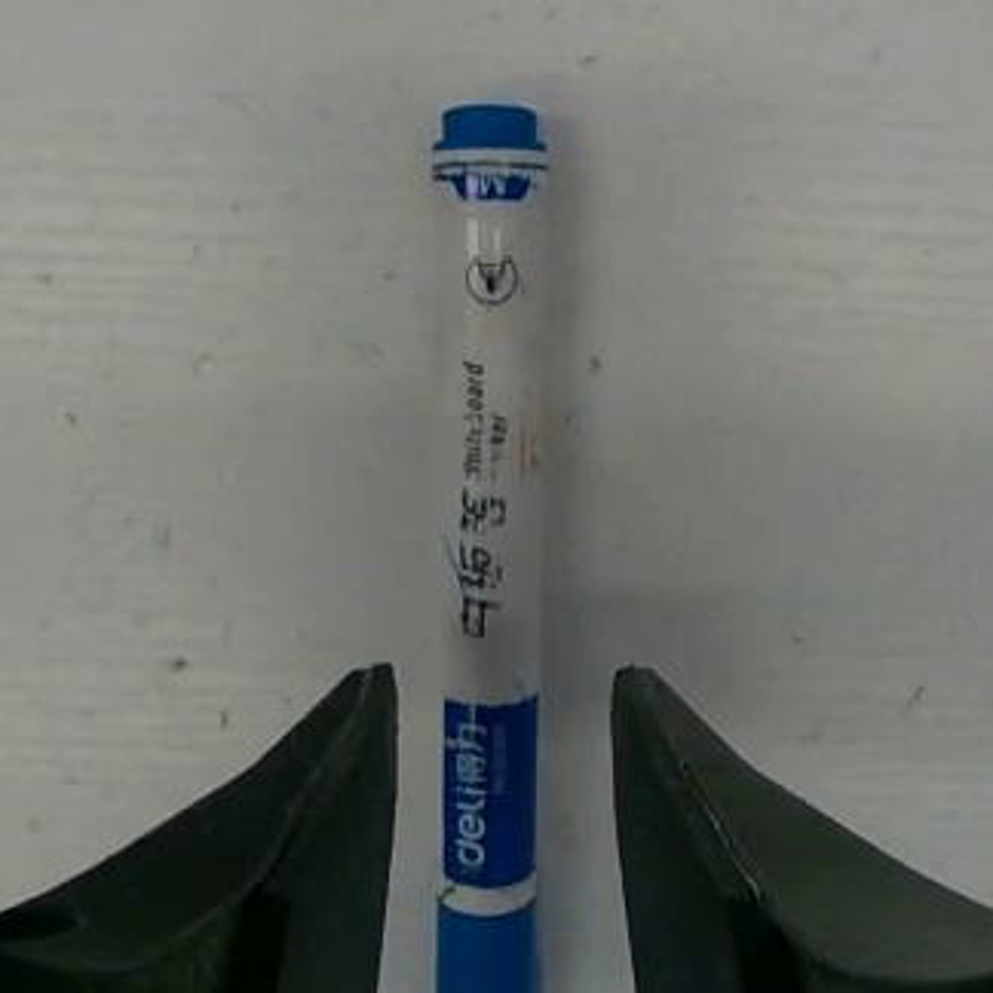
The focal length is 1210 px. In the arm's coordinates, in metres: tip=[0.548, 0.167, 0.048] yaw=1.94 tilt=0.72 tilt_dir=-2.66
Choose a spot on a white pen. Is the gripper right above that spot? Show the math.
White pen: at (494, 498)
Where the gripper would land: (512, 599)
Offset right in the image ≈ -0.002 m
Offset up in the image ≈ 0.014 m
Image right, in the arm's axes = (cos(yaw), sin(yaw)) = (cos(1.94), sin(1.94)) = (-0.361, 0.933)
Image up, in the arm's axes = (-sin(yaw), cos(yaw)) = (-0.933, -0.361)
Move = offset right · image right + offset up · image up = -0.002 · (-0.361, 0.933) + 0.014 · (-0.933, -0.361) = (-0.012, -0.007) m
Goal = tip + move = (0.548, 0.167) + (-0.012, -0.007) = (0.536, 0.160) m
Length of the move = √((-0.012)² + (-0.007)²) = 0.014 m
Lined up (within 0.02 m)? 0.014 < 0.02, so yes
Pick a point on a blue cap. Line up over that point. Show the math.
Blue cap: at (488, 988)
Where the gripper would land: (512, 599)
Offset right in the image ≈ -0.003 m
Offset up in the image ≈ -0.059 m
Image right, in the arm's axes = (cos(yaw), sin(yaw)) = (cos(1.94), sin(1.94)) = (-0.361, 0.933)
Image up, in the arm's axes = (-sin(yaw), cos(yaw)) = (-0.933, -0.361)
Move = offset right · image right + offset up · image up = -0.003 · (-0.361, 0.933) + (-0.059) · (-0.933, -0.361) = (0.056, 0.018) m
Goal = tip + move = (0.548, 0.167) + (0.056, 0.018) = (0.604, 0.185) m
Length of the move = √(0.056² + 0.018²) = 0.059 m
Lined up before moving (within 0.02 m)? 0.059 ≥ 0.02, so no
